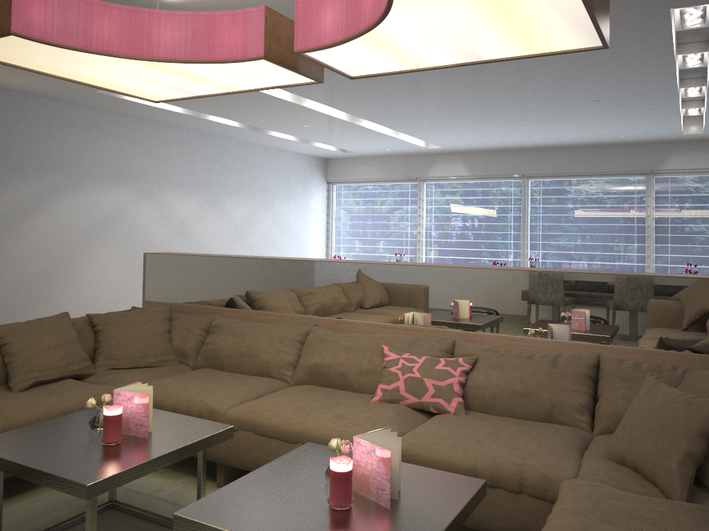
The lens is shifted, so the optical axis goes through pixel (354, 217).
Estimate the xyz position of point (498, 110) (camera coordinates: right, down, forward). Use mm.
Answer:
(1535, -1138, 6539)

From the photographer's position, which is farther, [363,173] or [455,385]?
[363,173]

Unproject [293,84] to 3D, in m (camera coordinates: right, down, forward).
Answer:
(-0.30, -0.66, 3.04)

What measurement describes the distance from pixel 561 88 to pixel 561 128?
2.17 m

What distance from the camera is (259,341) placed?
328 centimetres

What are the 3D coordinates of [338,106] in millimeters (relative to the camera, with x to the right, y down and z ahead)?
(-171, -1172, 6439)

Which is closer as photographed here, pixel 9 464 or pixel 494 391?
pixel 9 464

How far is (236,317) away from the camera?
3769 millimetres

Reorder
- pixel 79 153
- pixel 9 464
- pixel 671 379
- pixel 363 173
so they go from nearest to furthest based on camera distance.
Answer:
pixel 9 464, pixel 671 379, pixel 79 153, pixel 363 173

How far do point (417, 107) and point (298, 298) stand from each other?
3.45 metres

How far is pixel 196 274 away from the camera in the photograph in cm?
394

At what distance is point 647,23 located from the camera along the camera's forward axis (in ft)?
12.5

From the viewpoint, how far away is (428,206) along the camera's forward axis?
10159mm

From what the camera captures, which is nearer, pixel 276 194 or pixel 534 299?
pixel 534 299

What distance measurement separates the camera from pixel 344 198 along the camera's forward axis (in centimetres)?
1109

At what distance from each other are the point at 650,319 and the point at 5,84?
5.75m

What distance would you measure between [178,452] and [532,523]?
123 centimetres

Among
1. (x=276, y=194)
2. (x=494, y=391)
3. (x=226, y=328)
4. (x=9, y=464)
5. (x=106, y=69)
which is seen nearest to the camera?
(x=9, y=464)

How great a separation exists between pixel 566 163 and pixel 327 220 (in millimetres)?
4274

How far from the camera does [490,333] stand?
3.00 m

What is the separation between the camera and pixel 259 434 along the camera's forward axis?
261cm

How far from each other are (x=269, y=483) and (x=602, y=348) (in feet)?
5.44

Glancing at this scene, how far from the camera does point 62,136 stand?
6463mm
